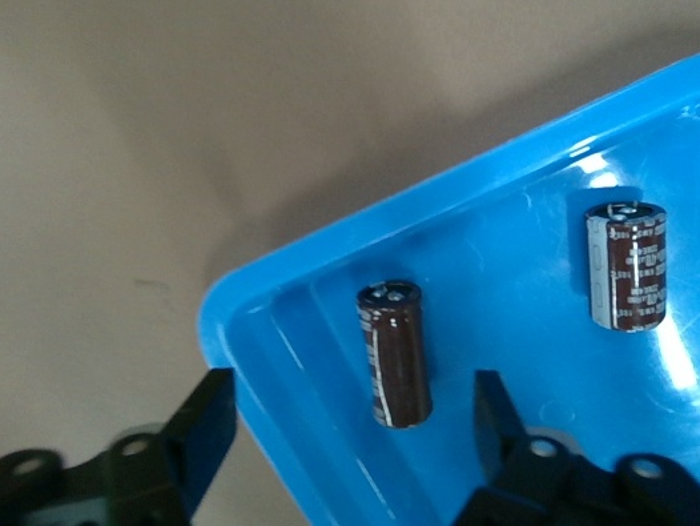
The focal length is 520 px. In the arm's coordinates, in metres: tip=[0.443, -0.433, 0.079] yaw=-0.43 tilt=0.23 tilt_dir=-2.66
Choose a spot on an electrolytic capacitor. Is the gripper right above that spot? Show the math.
Electrolytic capacitor: at (397, 352)
Where the gripper would land: (380, 324)
Gap right in the picture: about 0.007 m
Gap up in the picture: about -0.013 m
Picture right, in the arm's axes = (cos(yaw), sin(yaw)) = (cos(-0.43), sin(-0.43)) = (0.909, -0.417)
Picture up, in the arm's axes = (-sin(yaw), cos(yaw)) = (0.417, 0.909)
Move = gap right * picture right + gap up * picture up = 0.007 * (0.909, -0.417) + (-0.013) * (0.417, 0.909) = (0.001, -0.015) m
New position = tip + move = (0.443, -0.433) + (0.001, -0.015) = (0.444, -0.448) m
Length of the move = sqrt(0.001^2 + (-0.015)^2) = 0.015 m
Lined up (within 0.02 m)? 0.015 < 0.02, so yes
